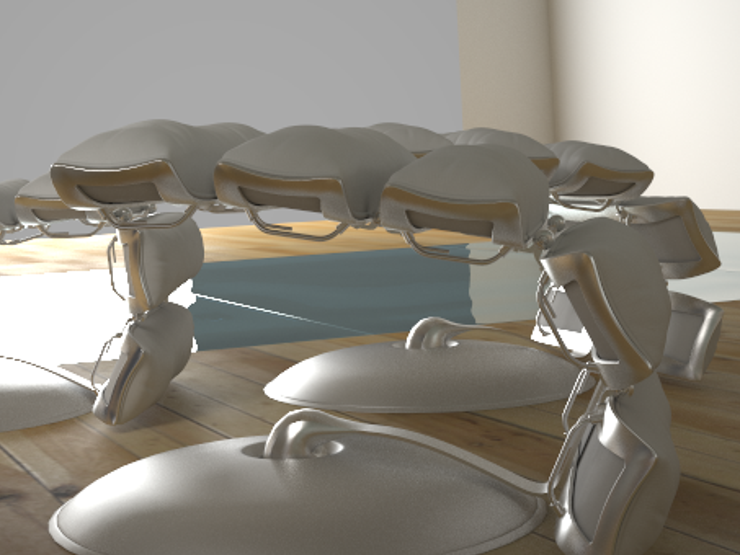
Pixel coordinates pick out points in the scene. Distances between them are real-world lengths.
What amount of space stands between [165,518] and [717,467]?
70cm

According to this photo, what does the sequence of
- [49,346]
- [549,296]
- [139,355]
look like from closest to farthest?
1. [139,355]
2. [549,296]
3. [49,346]

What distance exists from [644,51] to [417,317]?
5292 millimetres

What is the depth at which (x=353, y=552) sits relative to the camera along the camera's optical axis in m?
1.41

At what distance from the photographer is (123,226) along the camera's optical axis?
147 cm

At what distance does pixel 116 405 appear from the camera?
2105mm

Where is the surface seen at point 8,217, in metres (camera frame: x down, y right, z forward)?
(-0.09, -0.56, 2.19)

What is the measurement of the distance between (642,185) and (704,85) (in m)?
5.85

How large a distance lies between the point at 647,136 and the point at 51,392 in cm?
653

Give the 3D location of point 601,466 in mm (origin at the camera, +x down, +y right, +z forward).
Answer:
(168, 207, 1360)

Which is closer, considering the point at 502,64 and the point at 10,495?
the point at 10,495

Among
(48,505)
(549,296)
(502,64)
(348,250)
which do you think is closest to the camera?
(48,505)

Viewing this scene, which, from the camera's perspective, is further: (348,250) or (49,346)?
(348,250)

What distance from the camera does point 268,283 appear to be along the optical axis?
4524 mm

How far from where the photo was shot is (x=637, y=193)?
2322 millimetres

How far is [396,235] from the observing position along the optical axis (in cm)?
676

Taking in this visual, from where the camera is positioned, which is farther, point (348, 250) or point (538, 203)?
point (348, 250)

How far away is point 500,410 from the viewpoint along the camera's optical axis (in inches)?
87.4

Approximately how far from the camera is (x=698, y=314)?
2.35 metres

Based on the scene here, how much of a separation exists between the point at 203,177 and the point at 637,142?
7.28 metres

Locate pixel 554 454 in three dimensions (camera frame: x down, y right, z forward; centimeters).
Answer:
(22, 23, 190)

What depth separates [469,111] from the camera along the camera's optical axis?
8.98 metres

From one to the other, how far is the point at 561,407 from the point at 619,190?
358 millimetres
